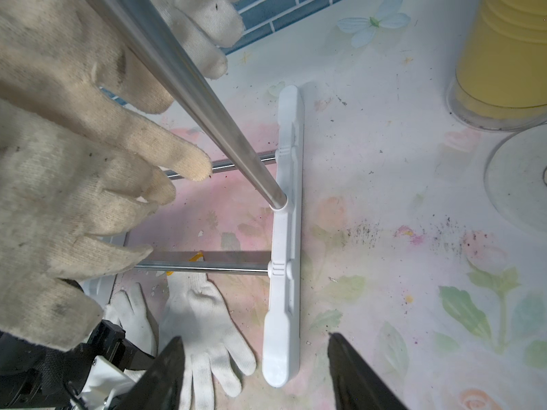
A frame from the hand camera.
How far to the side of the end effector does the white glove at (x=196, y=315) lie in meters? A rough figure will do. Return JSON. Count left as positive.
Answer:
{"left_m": 0.08}
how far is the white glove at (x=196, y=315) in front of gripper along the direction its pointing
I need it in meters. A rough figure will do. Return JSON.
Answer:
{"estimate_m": 0.18}
